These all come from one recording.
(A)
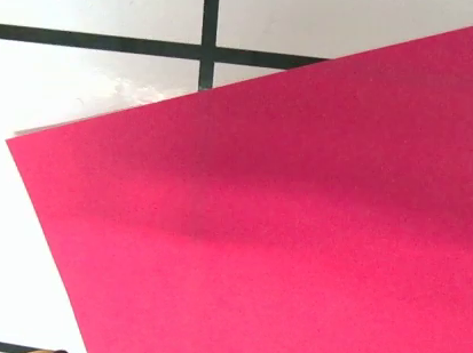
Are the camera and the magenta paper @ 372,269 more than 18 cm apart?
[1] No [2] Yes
1
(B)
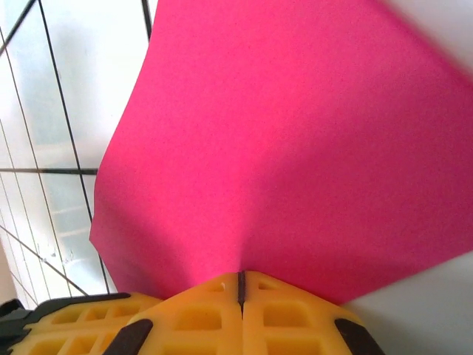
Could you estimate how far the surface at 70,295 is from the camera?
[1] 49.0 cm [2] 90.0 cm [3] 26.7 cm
3
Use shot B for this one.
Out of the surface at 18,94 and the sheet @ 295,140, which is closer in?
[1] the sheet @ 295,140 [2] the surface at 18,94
1
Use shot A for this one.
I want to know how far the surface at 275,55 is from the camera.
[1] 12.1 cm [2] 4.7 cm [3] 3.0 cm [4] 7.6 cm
1
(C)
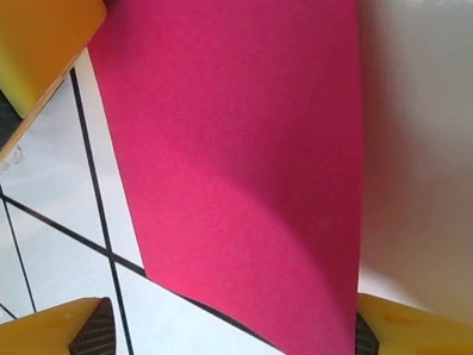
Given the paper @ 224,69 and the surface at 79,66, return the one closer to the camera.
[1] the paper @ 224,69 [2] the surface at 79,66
1
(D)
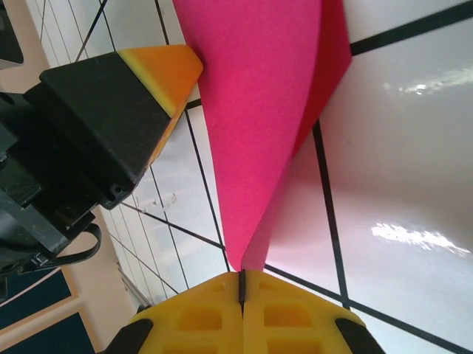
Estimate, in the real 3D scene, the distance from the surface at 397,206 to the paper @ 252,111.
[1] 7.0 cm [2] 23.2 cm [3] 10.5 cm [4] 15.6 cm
1
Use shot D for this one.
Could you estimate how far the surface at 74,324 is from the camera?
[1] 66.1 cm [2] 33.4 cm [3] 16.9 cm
1
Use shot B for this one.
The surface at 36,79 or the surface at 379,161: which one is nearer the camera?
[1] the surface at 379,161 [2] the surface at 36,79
1
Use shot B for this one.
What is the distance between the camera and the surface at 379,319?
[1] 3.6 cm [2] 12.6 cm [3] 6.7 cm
3
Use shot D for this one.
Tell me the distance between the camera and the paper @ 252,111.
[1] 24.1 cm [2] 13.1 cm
2
